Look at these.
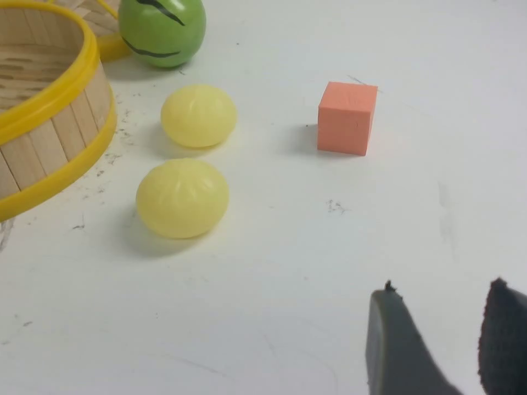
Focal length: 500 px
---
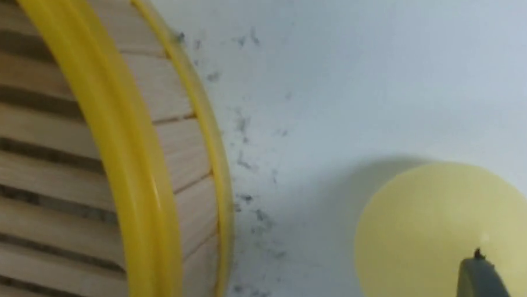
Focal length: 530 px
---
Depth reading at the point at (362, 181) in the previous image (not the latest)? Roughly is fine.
33 cm
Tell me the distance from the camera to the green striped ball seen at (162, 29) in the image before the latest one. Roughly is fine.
40 cm
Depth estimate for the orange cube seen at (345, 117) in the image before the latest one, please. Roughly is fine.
33 cm
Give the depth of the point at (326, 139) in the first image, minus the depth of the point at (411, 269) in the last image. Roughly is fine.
21 cm
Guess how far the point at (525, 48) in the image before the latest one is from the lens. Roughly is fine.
45 cm
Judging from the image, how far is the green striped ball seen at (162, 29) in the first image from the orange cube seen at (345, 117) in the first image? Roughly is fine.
18 cm
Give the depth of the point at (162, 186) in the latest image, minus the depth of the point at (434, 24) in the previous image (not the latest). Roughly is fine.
-37 cm
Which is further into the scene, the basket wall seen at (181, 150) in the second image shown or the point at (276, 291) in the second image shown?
the point at (276, 291) in the second image shown
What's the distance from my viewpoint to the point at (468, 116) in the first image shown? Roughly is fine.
38 cm
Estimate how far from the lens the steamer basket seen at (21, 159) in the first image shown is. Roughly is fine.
30 cm
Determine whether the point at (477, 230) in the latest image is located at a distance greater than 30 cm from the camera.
no
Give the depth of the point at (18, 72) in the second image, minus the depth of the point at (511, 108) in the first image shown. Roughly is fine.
-24 cm
